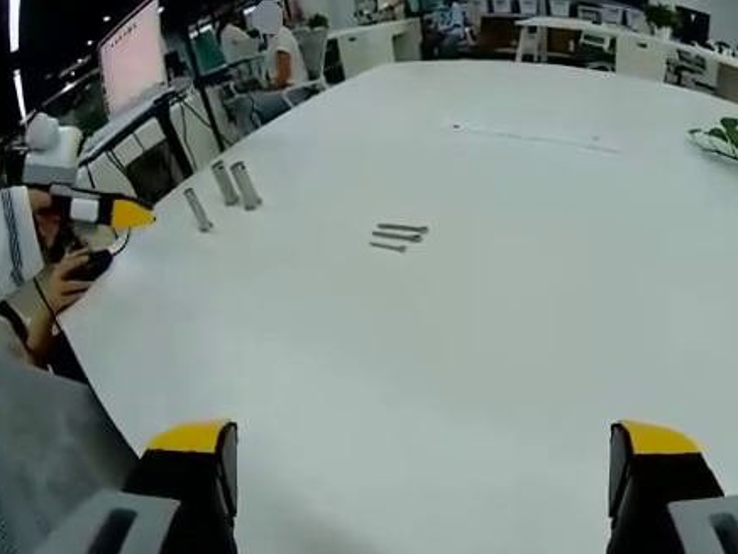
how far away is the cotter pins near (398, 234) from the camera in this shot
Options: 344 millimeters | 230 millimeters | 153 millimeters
344 millimeters
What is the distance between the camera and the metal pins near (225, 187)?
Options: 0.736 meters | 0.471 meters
0.471 meters
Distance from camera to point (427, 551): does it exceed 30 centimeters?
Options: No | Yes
No
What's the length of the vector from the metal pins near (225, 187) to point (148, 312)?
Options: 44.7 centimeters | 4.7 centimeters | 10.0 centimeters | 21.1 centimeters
21.1 centimeters
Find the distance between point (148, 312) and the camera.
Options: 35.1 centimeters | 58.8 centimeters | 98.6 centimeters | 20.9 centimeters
35.1 centimeters
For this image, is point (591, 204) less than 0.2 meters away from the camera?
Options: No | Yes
No
